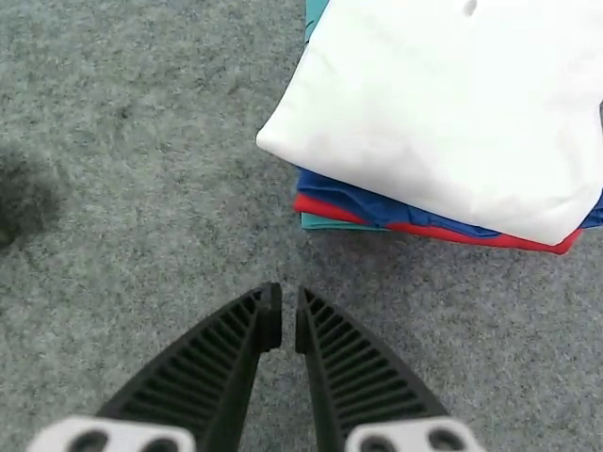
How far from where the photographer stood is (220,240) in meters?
0.232

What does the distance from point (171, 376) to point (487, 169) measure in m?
0.145

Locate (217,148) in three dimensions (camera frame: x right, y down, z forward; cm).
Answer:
(-5.6, -4.6, 25.2)

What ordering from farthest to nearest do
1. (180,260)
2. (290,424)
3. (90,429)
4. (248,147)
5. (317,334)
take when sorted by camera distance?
(248,147) > (180,260) > (290,424) > (317,334) > (90,429)

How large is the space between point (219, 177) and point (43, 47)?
0.477ft

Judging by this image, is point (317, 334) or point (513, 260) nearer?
point (317, 334)

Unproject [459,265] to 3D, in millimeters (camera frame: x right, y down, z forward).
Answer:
(83, 22, 238)

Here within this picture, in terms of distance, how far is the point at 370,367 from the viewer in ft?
0.311

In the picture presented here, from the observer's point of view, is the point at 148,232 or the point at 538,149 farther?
the point at 148,232

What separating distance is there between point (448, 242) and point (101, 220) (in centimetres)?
19.3

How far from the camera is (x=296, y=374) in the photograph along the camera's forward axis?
0.691ft

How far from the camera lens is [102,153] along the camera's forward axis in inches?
9.65

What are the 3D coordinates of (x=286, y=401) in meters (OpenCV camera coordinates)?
(-0.012, 0.085, 0.206)

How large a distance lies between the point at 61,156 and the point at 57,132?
17mm

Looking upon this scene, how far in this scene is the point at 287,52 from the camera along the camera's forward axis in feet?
0.923

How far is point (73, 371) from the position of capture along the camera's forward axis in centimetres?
20.3

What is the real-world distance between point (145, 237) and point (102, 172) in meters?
0.048

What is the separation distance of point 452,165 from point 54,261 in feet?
0.663

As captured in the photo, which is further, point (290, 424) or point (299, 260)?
point (299, 260)

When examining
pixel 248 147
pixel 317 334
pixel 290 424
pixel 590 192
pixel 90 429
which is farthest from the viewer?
pixel 248 147

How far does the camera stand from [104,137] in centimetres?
24.9

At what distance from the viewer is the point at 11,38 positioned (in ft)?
0.883

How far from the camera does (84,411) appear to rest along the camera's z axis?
198 millimetres
